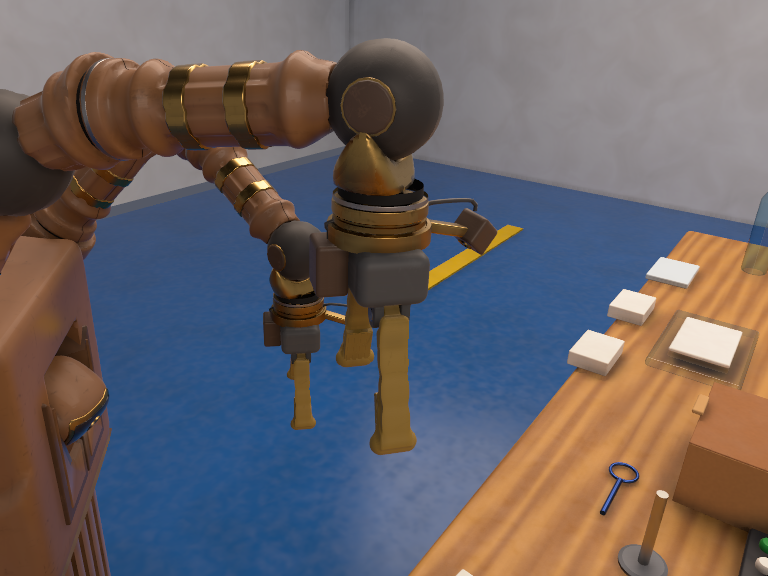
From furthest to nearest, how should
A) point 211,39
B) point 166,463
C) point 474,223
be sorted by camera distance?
point 211,39, point 166,463, point 474,223

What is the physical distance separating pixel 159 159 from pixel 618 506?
180.45 inches

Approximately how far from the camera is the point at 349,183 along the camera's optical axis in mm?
385

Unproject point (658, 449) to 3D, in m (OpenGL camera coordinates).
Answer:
(0.514, -0.302, -1.190)

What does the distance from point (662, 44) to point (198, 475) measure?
450.1 centimetres

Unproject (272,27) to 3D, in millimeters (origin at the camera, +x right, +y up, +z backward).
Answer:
(-959, 2241, -5467)

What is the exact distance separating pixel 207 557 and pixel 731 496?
1.42 m

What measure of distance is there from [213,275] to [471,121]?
3.21 meters

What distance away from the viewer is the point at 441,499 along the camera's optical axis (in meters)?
2.08

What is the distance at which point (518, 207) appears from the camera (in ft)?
16.39

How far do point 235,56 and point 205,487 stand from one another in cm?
409.5

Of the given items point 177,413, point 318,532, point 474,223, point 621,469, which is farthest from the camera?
point 177,413

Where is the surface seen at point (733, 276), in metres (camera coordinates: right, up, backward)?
(1.080, 0.036, -1.963)

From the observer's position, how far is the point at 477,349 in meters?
2.97

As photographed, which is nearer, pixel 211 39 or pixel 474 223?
pixel 474 223

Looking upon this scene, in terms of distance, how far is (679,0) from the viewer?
181.36 inches

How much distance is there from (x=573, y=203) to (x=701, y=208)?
970mm

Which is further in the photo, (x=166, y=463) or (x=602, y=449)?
(x=166, y=463)

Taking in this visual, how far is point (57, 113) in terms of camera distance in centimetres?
42.2

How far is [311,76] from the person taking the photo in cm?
37.9

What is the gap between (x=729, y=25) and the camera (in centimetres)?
448.3

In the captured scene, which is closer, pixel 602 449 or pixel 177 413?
pixel 602 449

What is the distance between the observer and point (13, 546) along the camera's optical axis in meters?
0.70
